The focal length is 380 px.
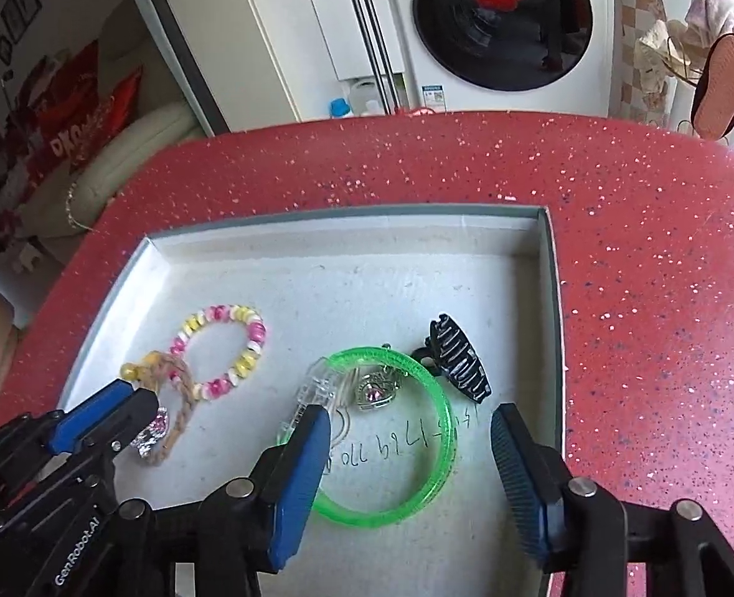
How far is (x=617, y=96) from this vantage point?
2.877 feet

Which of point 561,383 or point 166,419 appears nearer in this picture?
point 561,383

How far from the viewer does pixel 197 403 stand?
0.20 m

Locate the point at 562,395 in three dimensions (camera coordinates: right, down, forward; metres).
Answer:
(0.067, 0.033, 0.117)

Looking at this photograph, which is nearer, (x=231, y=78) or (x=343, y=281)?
(x=343, y=281)

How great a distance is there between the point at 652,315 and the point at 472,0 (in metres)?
1.02

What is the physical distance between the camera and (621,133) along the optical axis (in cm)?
24.5

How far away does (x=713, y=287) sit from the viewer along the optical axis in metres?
0.15

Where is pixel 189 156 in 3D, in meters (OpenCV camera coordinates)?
(-0.238, -0.188, 0.446)

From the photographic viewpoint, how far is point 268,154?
0.36 meters

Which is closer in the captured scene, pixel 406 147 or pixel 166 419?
pixel 166 419

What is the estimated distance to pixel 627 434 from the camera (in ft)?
0.42

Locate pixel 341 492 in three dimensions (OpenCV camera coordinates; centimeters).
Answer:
(-1.3, 8.3, 15.0)

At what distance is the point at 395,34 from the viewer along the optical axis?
0.94 m

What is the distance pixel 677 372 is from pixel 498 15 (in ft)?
3.41

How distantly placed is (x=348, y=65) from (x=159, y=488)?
1.27m

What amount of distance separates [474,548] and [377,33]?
101.7 centimetres

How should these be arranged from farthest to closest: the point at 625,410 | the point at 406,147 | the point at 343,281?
1. the point at 406,147
2. the point at 343,281
3. the point at 625,410

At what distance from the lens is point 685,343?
0.14 m

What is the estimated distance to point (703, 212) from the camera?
0.589ft

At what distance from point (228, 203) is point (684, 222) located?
361mm

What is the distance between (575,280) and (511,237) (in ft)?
0.14

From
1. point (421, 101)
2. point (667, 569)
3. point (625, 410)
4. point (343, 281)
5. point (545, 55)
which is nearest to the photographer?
point (667, 569)
